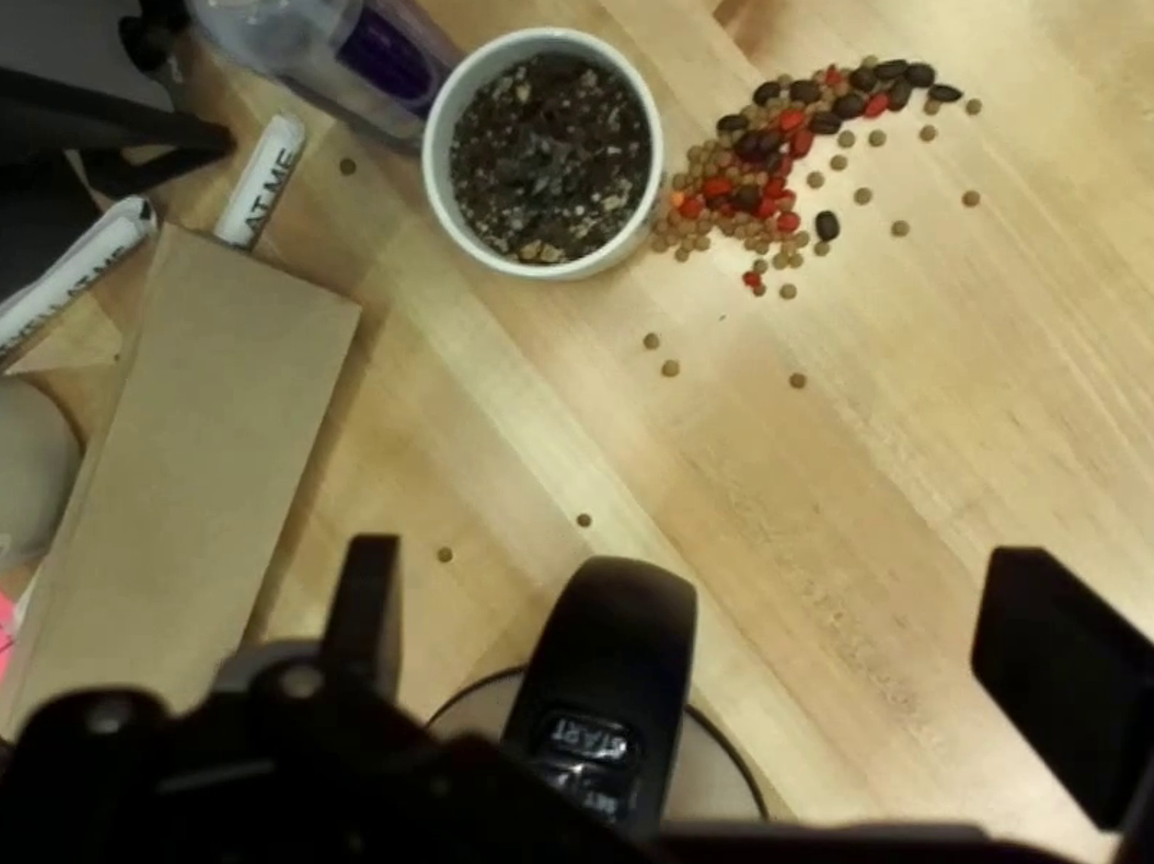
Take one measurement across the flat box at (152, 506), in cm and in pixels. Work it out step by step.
Real span ≈ 8.5 cm
Edge pixels: (79, 479), (274, 552)
Span in the image = √((274 − 79)² + (552 − 479)²) = 208 px
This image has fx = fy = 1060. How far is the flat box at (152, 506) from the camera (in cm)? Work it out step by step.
Distance = focal length × real span ÷ span in the image = 1060 × 8.5 ÷ 208 = 43.3 cm
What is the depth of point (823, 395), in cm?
39.1
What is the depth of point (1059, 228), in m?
0.368
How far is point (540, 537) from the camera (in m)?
0.420
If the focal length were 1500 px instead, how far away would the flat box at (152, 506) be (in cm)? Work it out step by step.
Distance = focal length × real span ÷ span in the image = 1500 × 8.5 ÷ 208 = 61.3 cm
